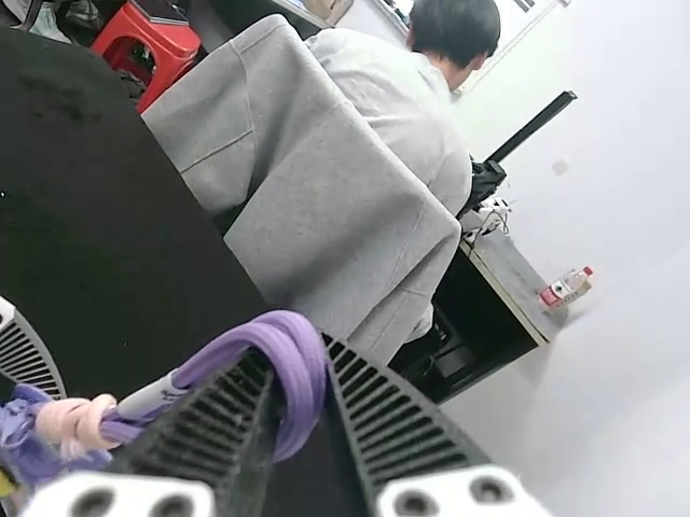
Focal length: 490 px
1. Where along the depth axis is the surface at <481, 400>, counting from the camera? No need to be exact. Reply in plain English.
Close to 2.0m.
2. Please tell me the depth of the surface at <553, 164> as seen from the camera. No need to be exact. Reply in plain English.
About 2.1m from the camera.
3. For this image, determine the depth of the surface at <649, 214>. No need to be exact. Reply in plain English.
Roughly 1.9m from the viewpoint.
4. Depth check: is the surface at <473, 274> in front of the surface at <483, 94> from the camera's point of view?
yep
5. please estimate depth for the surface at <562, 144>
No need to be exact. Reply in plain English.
It's roughly 2.1m from the lens.
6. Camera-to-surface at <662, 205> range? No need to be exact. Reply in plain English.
Estimated at 1.9m.
